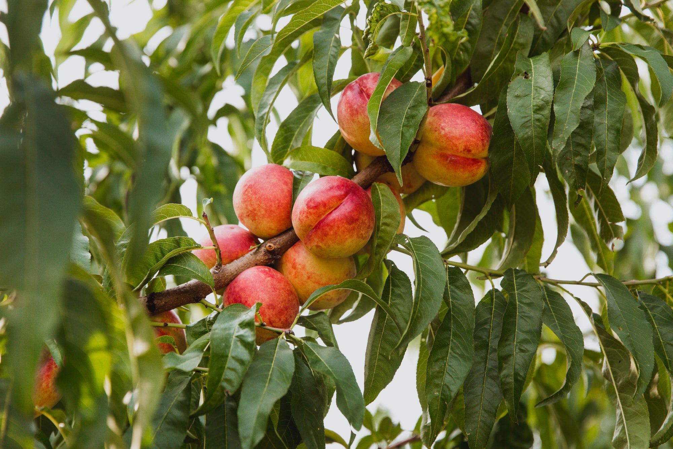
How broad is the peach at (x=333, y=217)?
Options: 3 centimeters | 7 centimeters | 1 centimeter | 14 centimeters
7 centimeters
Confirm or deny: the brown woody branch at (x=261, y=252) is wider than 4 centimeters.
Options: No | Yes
No
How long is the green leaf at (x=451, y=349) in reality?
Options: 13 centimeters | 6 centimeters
13 centimeters
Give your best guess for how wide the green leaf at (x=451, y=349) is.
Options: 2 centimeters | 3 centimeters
3 centimeters
